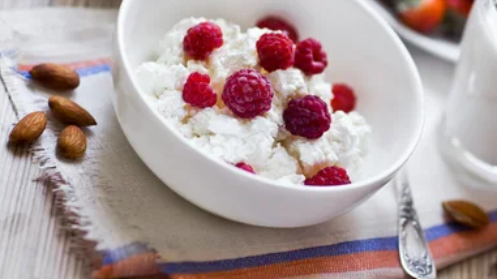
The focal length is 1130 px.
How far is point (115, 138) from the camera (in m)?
0.47
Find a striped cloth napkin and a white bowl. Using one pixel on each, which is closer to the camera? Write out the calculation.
Striped cloth napkin: at (262, 258), depth ~ 46.7 cm
White bowl: at (243, 7), depth ~ 53.0 cm
Compare the depths: 46.7 < 53.0
Closer to the camera: striped cloth napkin
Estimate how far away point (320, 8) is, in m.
0.53
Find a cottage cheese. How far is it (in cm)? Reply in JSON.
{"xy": [256, 131], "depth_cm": 46.3}
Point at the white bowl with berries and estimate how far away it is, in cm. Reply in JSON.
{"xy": [261, 88], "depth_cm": 46.3}
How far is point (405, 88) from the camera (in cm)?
50.5
